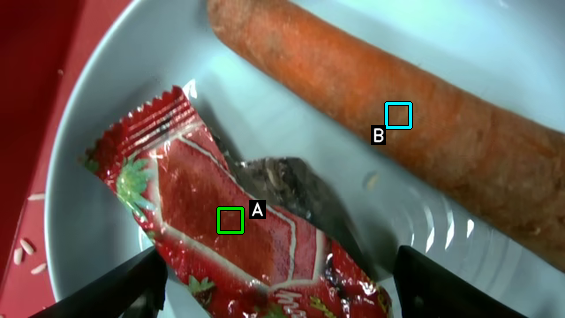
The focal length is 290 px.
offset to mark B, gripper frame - Right: 0.028 m, then up: 0.053 m, then back: 0.007 m
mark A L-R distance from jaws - Left: 0.013 m
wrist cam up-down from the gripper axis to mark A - Up: 0.023 m
